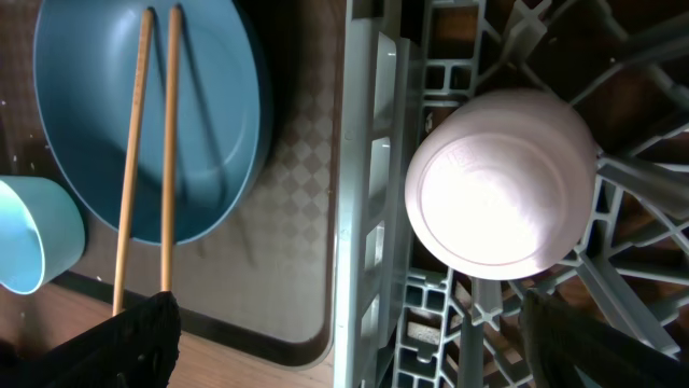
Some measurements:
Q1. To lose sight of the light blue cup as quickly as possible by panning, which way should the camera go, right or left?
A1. Right

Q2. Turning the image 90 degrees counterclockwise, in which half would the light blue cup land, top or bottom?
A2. Bottom

